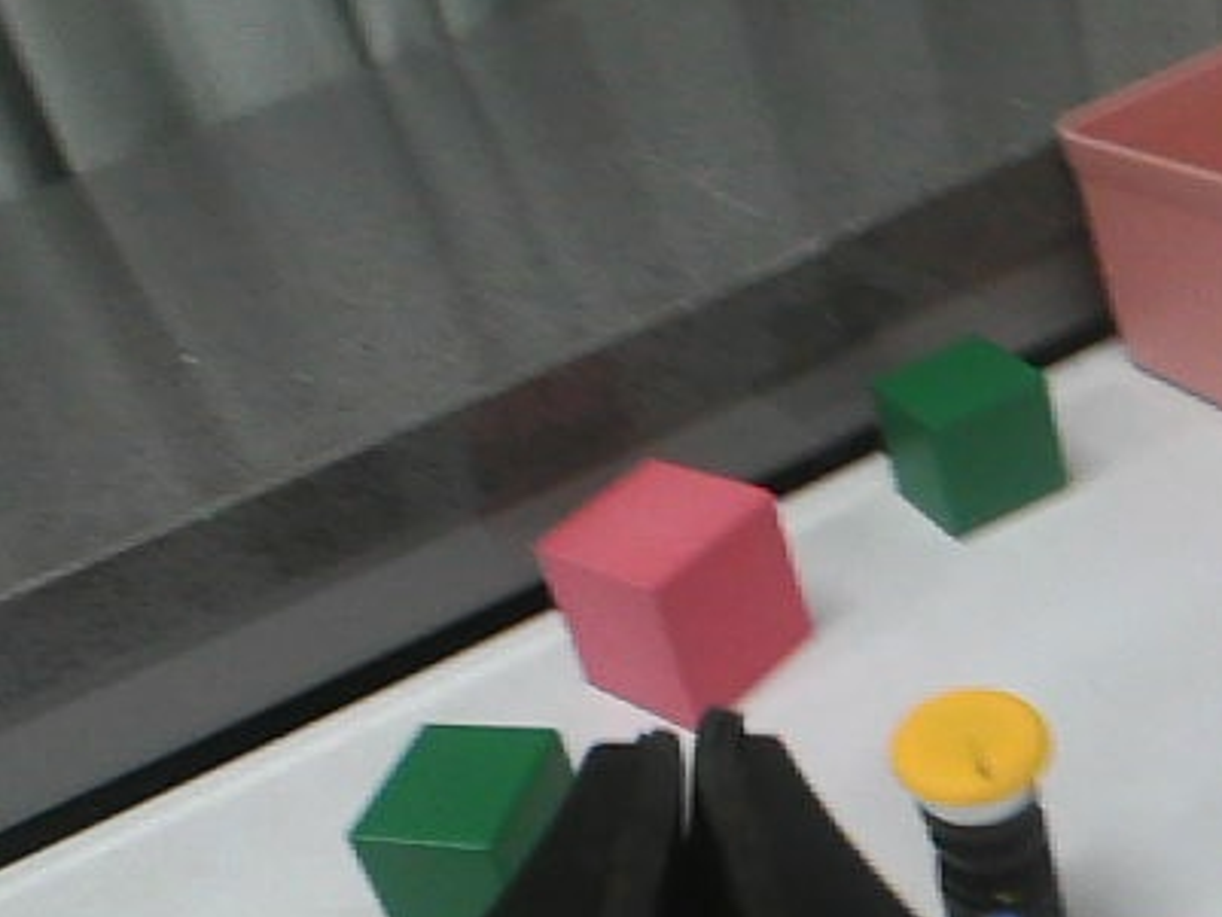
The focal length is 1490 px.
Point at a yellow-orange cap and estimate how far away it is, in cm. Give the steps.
Location: (973, 747)
Opposite edges: (896, 773), (1044, 723)
Size in the image = √((1044 - 896)² + (773 - 723)²) = 156 px
Actual size ≈ 3.6 cm
Depth = focal length × actual size / size in the image = 1490 × 3.6 / 156 = 34.4 cm
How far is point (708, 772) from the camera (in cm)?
11.3
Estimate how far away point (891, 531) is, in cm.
56.4
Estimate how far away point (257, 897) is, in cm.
48.6
